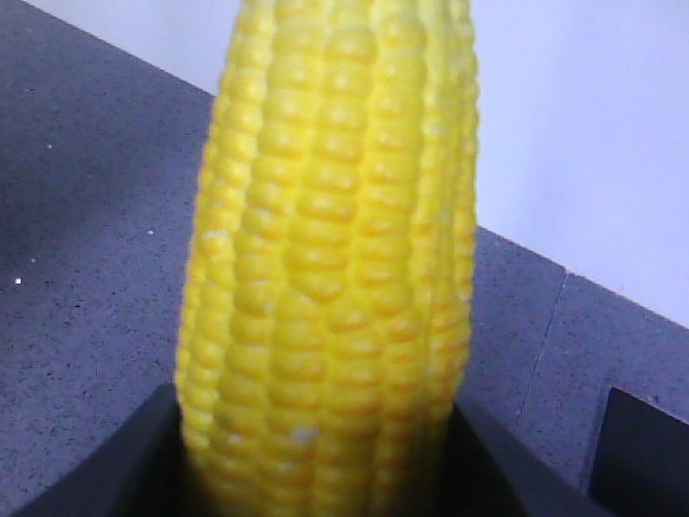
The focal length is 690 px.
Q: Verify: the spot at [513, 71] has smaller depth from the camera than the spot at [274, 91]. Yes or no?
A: No
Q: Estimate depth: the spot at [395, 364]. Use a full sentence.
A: The range from the camera to the spot at [395, 364] is 9.7cm.
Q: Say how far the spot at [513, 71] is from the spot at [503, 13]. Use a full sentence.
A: A straight line from the spot at [513, 71] to the spot at [503, 13] would be 4.8cm long.
